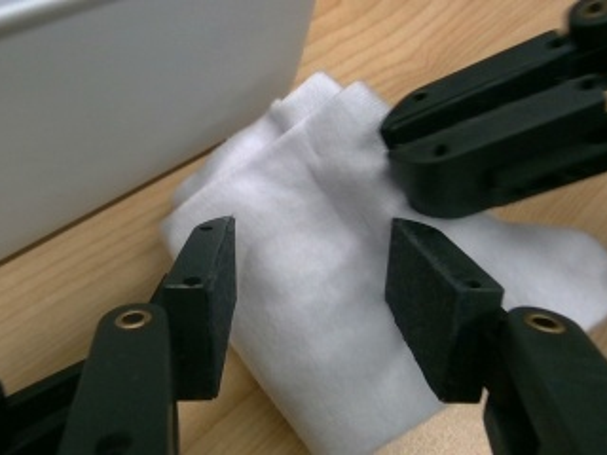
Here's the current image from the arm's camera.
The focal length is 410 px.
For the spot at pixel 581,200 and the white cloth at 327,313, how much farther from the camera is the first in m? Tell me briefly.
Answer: About 0.113 m further away.
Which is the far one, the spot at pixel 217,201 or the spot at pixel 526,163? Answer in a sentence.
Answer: The spot at pixel 217,201 is farther.
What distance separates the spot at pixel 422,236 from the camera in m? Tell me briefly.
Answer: Depth: 0.120 m.
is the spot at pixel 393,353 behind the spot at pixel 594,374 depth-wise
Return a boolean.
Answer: true
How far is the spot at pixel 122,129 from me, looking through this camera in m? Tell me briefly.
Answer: Roughly 0.160 m from the viewpoint.
